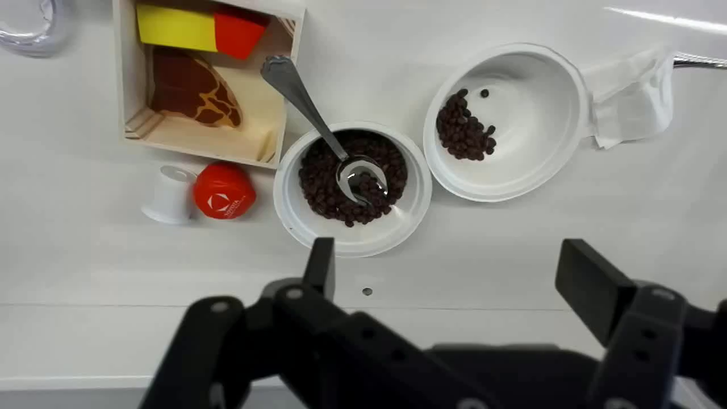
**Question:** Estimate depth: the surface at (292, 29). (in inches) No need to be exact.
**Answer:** Close to 13 in.

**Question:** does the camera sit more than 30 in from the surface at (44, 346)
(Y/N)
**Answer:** N

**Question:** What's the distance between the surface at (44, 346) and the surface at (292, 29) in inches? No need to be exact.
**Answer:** Just about 21 in.

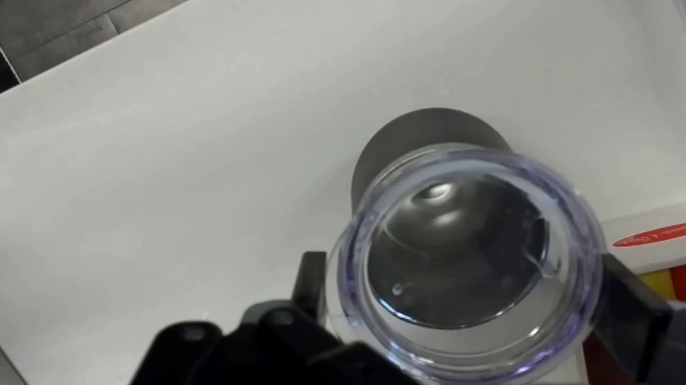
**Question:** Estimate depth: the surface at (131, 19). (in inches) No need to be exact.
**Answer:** Close to 47 in.

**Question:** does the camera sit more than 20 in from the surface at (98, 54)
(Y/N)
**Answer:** N

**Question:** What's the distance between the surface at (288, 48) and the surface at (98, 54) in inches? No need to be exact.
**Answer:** Just about 4 in.

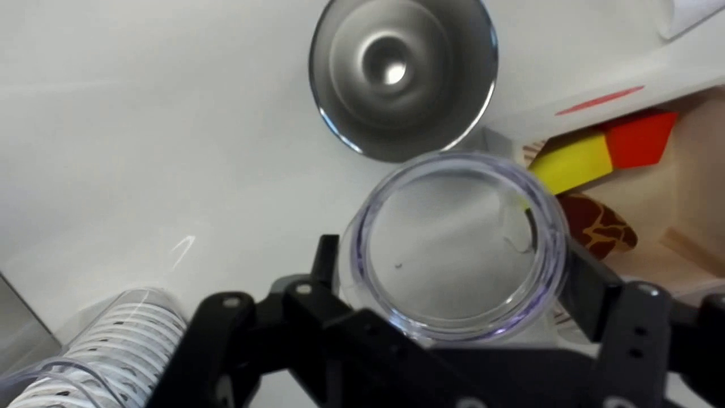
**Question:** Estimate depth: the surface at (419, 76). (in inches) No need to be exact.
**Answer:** Close to 10 in.

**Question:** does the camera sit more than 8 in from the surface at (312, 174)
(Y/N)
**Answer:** Y

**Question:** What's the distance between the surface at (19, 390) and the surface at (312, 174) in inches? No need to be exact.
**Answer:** Just about 9 in.

